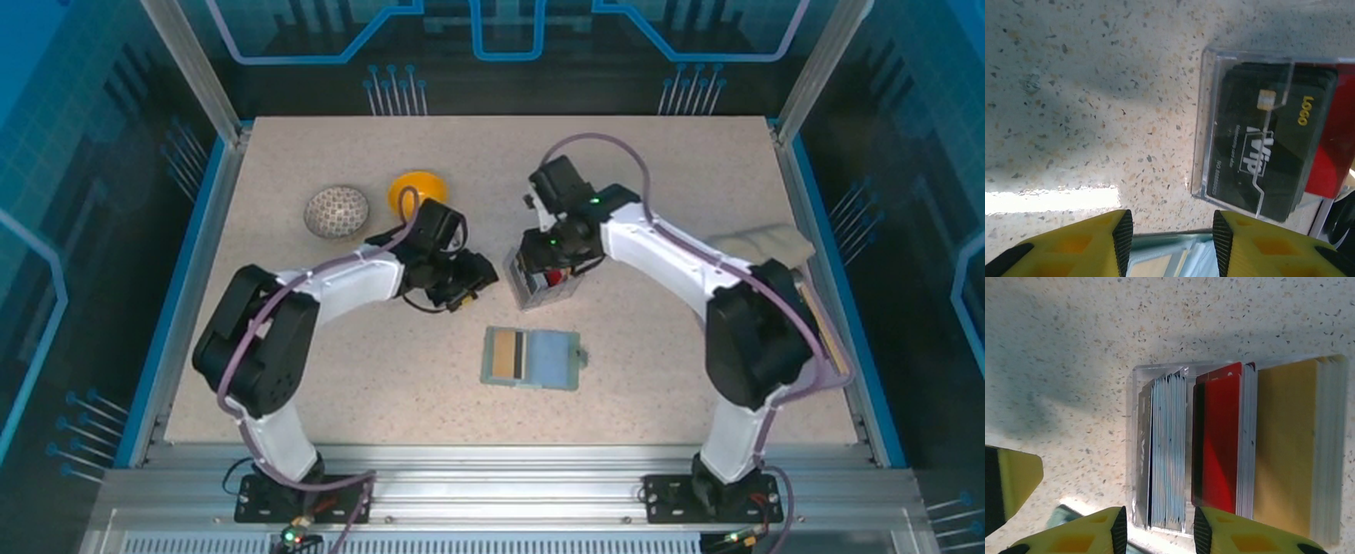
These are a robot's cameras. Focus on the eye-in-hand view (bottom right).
**Question:** Please report the distance between the lens and the credit cards at (x=1223, y=439). Tell me briefly.
**Answer:** Close to 137 millimetres.

**Question:** how much up/down does the arm need to go, in the gripper frame, to face the credit cards at (x=1223, y=439) straight on
Tell me briefly.
**Answer:** Looks like 6 millimetres up.

**Question:** right shift needed to reach the credit cards at (x=1223, y=439)?
**Answer:** Yes.

